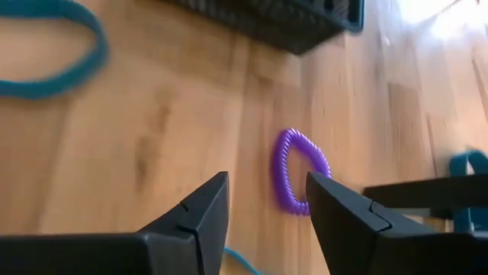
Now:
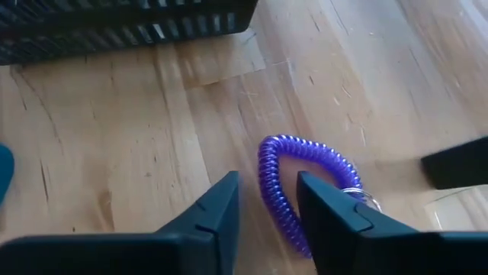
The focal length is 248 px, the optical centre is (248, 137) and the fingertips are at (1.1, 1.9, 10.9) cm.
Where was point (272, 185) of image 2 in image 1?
[281, 161]
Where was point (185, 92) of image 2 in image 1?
[245, 74]
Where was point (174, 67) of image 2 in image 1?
[244, 53]
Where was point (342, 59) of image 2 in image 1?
[345, 108]
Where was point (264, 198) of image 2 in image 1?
[270, 166]
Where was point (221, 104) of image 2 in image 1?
[265, 95]
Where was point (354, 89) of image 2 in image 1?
[345, 129]
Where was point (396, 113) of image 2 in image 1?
[362, 155]
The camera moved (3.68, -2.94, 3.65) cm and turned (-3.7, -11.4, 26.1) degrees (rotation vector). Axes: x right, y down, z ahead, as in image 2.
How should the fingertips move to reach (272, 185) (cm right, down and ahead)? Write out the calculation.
Match in image 1: (281, 161)
Lens distortion: small
With the camera's turn undone = (281, 161) rotated by (3.7, 11.4, -26.1) degrees = (335, 117)
Parallax in y = 117 - 185 = -68 px
Pixels from centre = 117 - 137 = -20 px
Depth = (focal length · move down - pixels from centre · move ahead) / parallax = (248 · (-2.94) - (-20) · 3.65) / (-68) = (-729.12 - (-73)) / (-68) = -656.12 / (-68) = 9.6 cm
Right of the camera = (x - centre x) · depth / focal length = (272 - 248) · 9.6 / 248 = 0.9 cm
Down from the camera = (y - centre y) · depth / focal length = (185 - 137) · 9.6 / 248 = 1.9 cm
Offset = (right, down, depth) - fingertips = (0.9, 1.9, 9.6) - (1.1, 1.9, 10.9) = (-0.2, 0.0, -1.3) cm
Between the fingers? yes
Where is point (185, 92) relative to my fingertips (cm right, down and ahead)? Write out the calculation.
Match in image 1: (245, 74)
Lens distortion: small
With the camera's turn undone = (245, 74) rotated by (3.7, 11.4, -26.1) degrees = (262, 54)
Parallax in x = 262 - 185 = 77 px
Pixels from centre = 262 - 248 = 14 px
Depth = (focal length · move right - pixels from centre · move ahead) / parallax = (248 · 3.68 - 14 · 3.65) / 77 = (912.64 - 51.1) / 77 = 861.54 / 77 = 11.2 cm
Right of the camera = (x - centre x) · depth / focal length = (185 - 248) · 11.2 / 248 = -2.8 cm
Down from the camera = (y - centre y) · depth / focal length = (92 - 137) · 11.2 / 248 = -2.0 cm
Offset = (right, down, depth) - fingertips = (-2.8, -2.0, 11.2) - (1.1, 1.9, 10.9) = (-3.9, -3.9, 0.3) cm
Between the fingers? no
